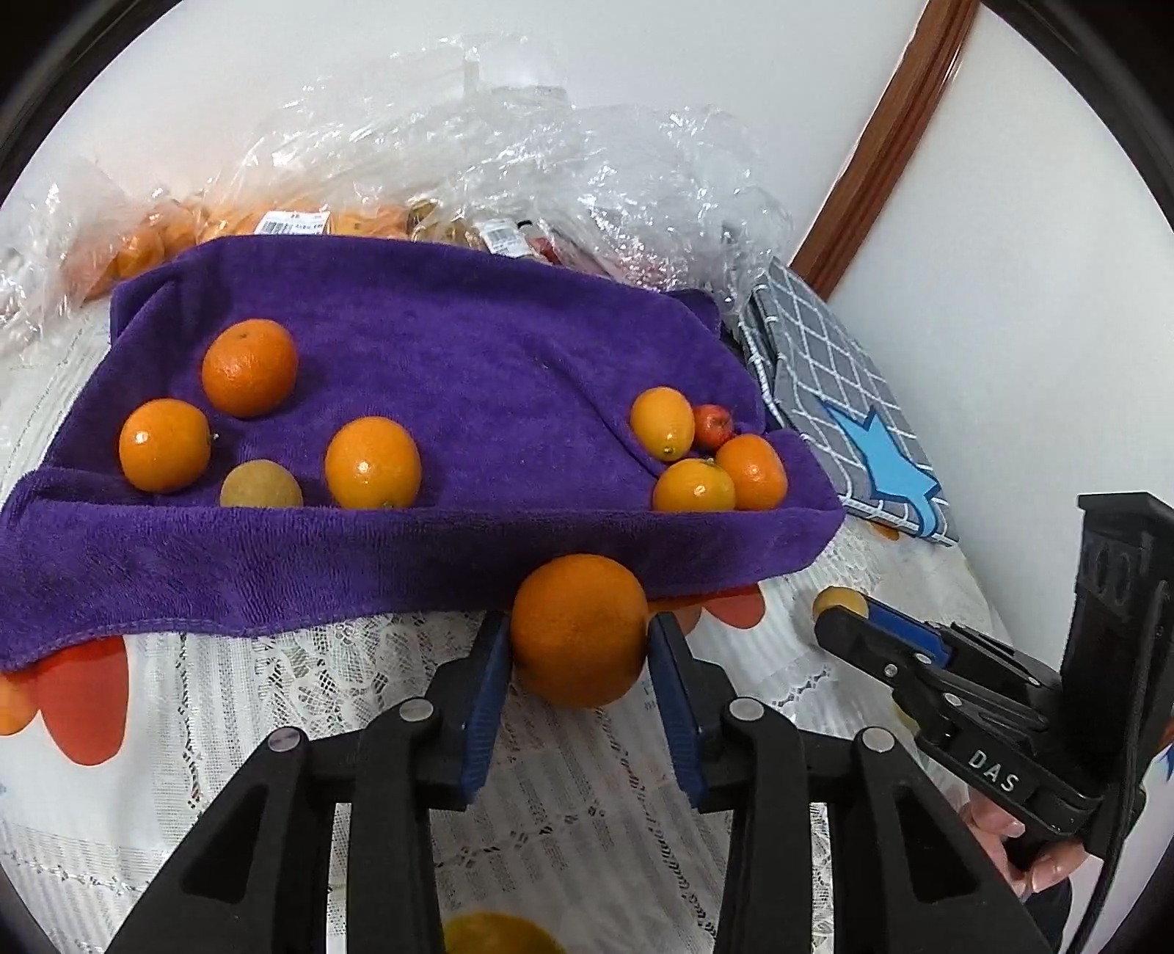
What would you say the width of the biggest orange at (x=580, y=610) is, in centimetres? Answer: 3.4cm.
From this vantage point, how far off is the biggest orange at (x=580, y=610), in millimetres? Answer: 107mm.
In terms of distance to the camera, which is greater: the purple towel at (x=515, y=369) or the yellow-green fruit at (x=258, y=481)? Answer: The purple towel.
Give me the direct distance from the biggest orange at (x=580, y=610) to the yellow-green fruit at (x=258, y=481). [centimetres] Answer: 9.8cm.
